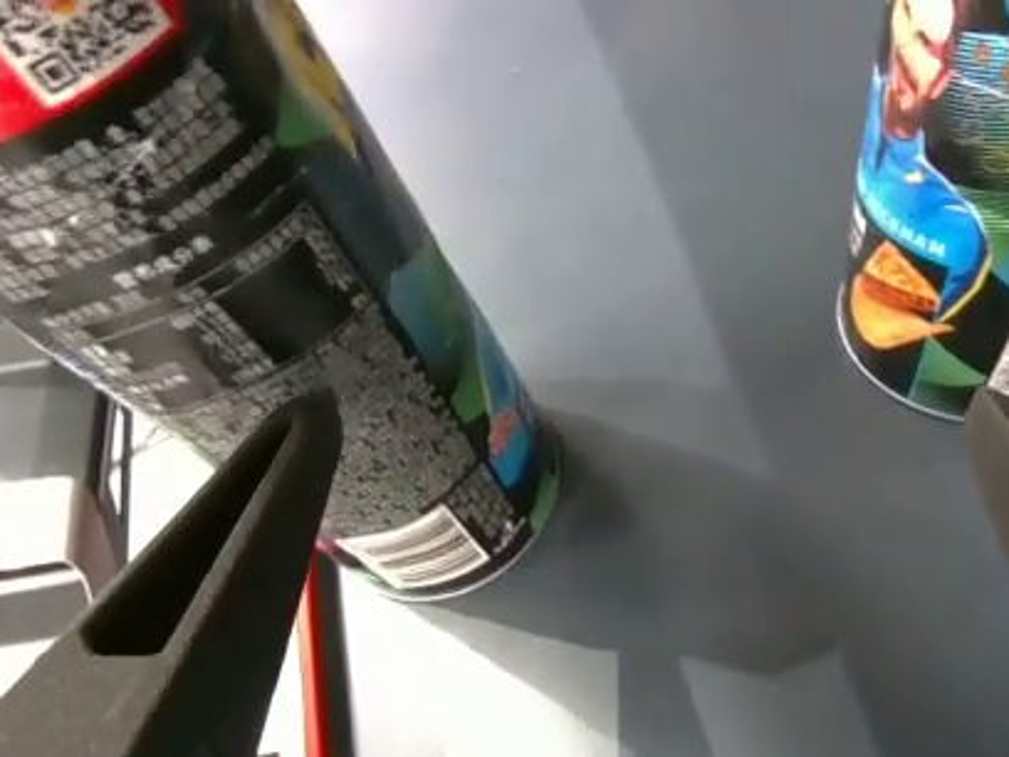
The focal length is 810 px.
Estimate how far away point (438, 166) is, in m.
0.290
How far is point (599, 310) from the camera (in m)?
0.246
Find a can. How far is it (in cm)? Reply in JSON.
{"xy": [112, 149], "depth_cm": 9.3}
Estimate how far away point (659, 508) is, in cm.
21.1
